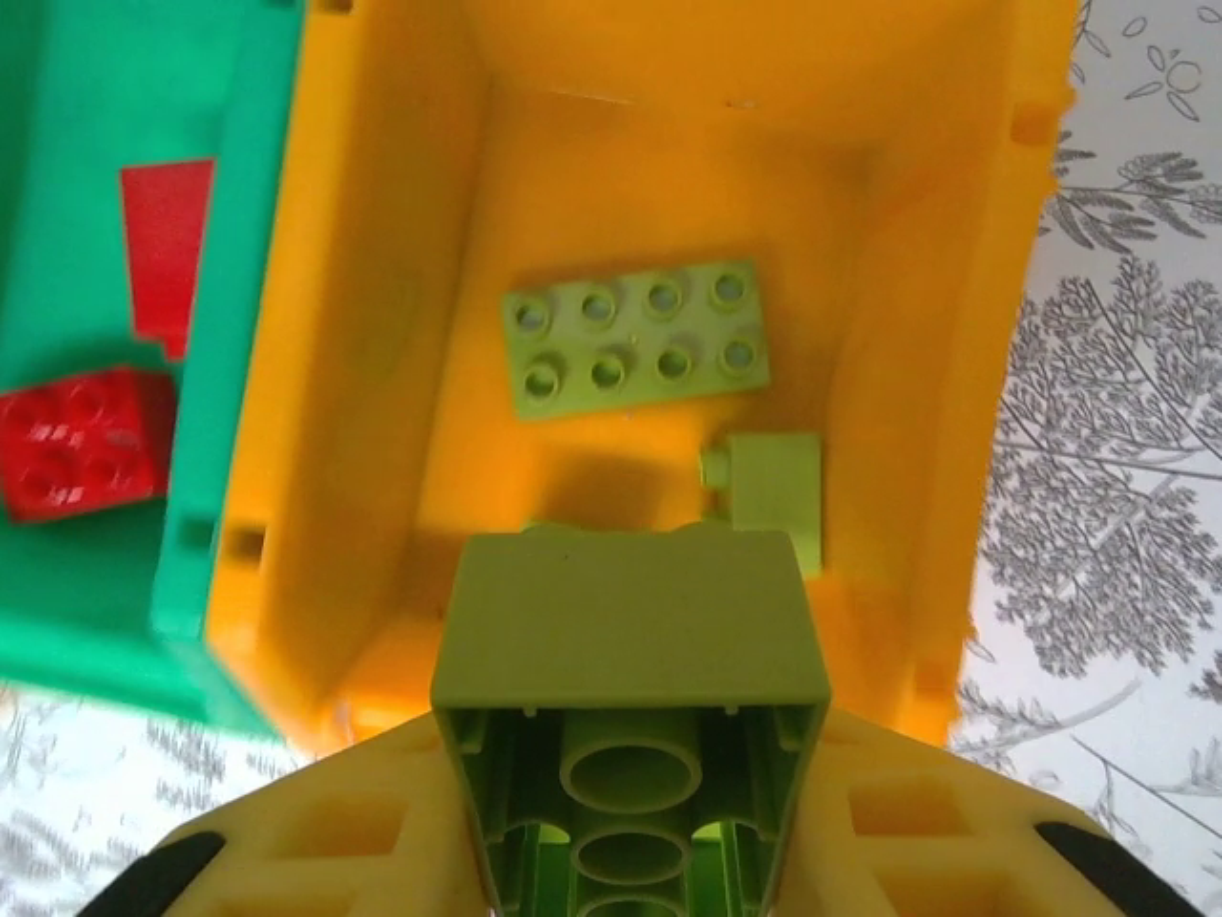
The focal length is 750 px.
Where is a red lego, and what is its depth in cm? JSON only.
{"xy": [86, 440], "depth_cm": 17.8}
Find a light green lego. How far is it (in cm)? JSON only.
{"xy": [655, 335], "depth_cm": 17.9}
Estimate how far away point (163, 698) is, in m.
0.17
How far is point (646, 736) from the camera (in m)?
0.07
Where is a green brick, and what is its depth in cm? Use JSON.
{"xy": [631, 686], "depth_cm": 6.0}
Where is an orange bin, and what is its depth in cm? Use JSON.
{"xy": [489, 148], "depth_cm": 19.0}
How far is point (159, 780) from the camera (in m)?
0.20
